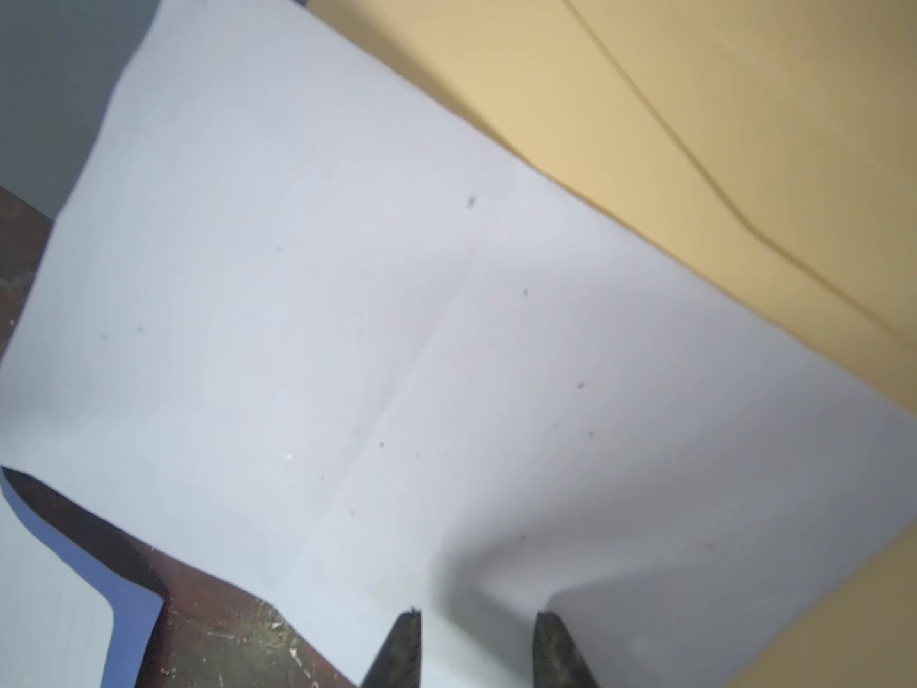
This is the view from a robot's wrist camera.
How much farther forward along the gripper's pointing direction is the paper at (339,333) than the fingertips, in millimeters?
36 mm
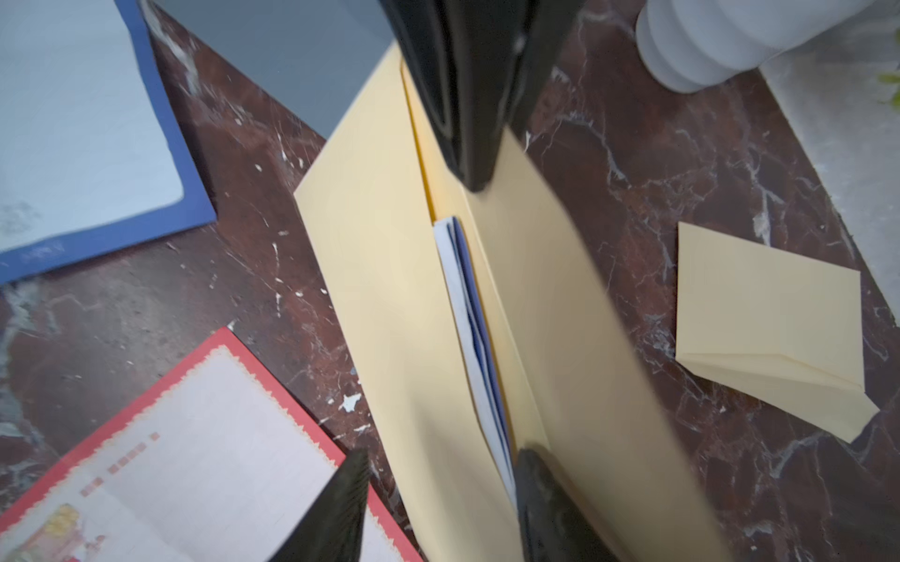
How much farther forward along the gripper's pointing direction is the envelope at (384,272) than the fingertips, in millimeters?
57 mm
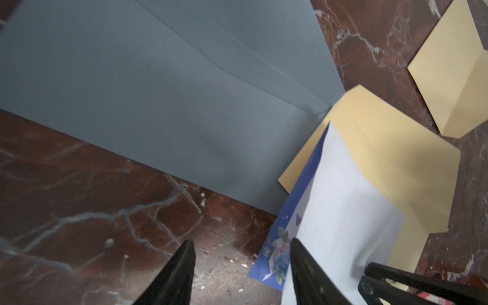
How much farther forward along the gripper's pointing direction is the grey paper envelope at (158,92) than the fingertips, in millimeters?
57 mm
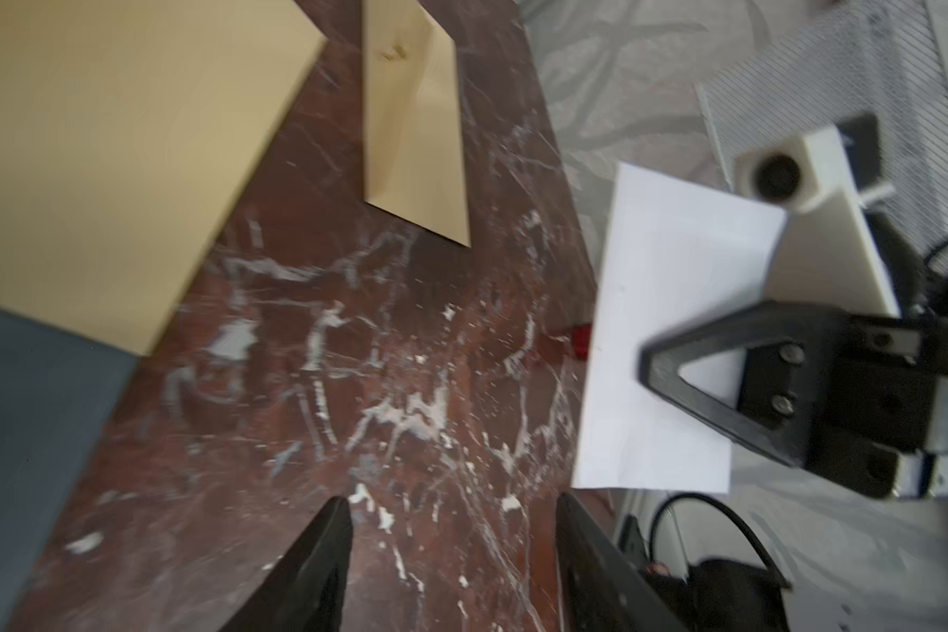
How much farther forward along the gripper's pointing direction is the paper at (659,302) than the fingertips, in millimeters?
74 mm
